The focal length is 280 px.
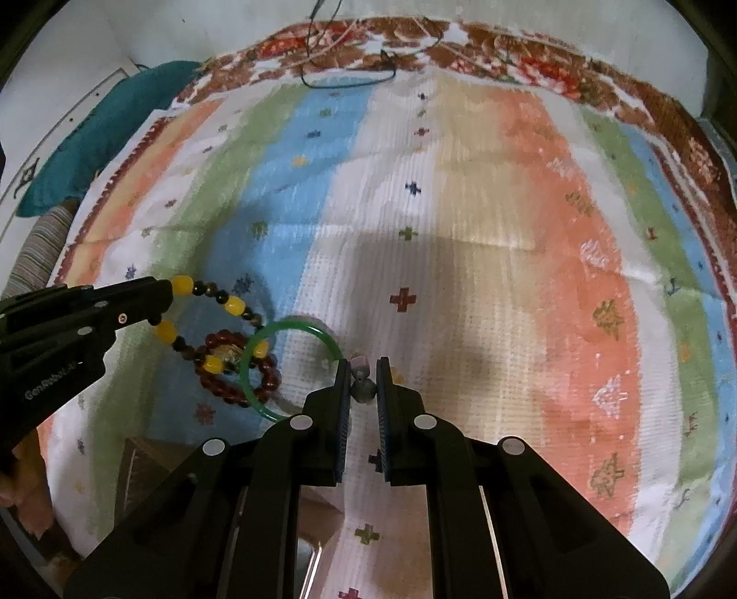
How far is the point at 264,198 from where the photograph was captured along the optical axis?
0.277 meters

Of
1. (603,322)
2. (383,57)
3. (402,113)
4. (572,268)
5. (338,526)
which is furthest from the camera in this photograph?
(383,57)

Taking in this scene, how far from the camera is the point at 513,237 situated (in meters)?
0.222

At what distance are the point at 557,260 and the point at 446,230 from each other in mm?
106

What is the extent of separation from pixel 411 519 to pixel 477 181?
29.8 cm

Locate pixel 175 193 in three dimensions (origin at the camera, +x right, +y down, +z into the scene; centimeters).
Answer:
(-27.4, -15.3, 31.4)

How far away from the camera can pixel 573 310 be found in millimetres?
189

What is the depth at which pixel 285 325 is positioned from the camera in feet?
0.679

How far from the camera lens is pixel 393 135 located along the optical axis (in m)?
0.303

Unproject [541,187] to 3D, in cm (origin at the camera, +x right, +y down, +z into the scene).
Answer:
(19.0, -12.4, 24.9)

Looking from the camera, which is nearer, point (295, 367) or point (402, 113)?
point (295, 367)

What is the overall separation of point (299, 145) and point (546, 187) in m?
0.302

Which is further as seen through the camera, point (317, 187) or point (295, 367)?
point (317, 187)

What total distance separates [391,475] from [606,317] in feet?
0.773

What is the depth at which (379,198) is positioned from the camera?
252 millimetres

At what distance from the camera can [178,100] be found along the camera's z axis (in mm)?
513

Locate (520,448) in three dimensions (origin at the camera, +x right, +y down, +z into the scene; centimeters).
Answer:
(4.2, 4.1, 6.3)

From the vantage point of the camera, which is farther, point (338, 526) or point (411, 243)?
point (411, 243)

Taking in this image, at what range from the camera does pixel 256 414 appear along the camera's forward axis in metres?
0.185

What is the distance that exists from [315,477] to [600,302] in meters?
0.256

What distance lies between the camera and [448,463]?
6.1 centimetres

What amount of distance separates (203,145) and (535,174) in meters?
0.489

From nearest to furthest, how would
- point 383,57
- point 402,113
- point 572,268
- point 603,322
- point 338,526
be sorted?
point 338,526, point 603,322, point 572,268, point 402,113, point 383,57
